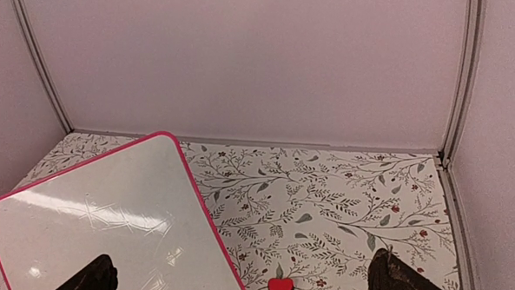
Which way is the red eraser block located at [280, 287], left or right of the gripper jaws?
right

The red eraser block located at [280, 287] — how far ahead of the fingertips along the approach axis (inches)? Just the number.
7.1

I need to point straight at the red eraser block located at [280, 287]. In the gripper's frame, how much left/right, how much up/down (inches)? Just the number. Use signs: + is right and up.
2.4, -11.6

